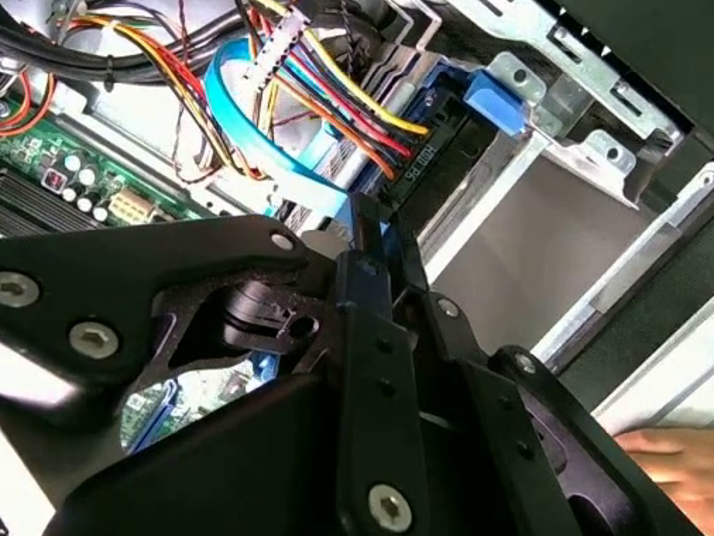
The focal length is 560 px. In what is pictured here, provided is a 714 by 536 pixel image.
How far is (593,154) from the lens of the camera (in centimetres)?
16.2

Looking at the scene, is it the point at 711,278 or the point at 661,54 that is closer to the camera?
the point at 661,54

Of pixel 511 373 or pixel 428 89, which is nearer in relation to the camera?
pixel 511 373

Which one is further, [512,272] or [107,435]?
[512,272]

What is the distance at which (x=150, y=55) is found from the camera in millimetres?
219

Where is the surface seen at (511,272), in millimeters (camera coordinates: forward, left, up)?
(256, -70, -2)

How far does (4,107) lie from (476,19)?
248mm

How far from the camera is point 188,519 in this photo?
61mm

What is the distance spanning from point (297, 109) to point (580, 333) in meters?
0.191

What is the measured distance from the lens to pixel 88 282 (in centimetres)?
7.6

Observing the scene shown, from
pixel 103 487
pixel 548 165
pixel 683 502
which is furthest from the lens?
pixel 683 502

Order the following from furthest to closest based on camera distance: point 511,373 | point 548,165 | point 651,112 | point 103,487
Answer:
point 548,165
point 651,112
point 511,373
point 103,487

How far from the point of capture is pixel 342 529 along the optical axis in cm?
6.2

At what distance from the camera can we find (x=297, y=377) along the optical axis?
3.57 inches

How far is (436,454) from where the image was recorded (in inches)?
3.43

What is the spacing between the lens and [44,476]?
0.064m

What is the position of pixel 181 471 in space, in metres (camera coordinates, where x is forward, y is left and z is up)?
(0.065, 0.021, -0.024)

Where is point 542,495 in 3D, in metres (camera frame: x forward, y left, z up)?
(0.079, -0.026, -0.032)

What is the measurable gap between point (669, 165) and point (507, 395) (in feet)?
0.308

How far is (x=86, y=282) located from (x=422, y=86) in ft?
0.384

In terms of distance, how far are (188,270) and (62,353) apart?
2.8 cm

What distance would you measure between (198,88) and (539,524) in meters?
0.200

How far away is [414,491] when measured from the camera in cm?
7.0
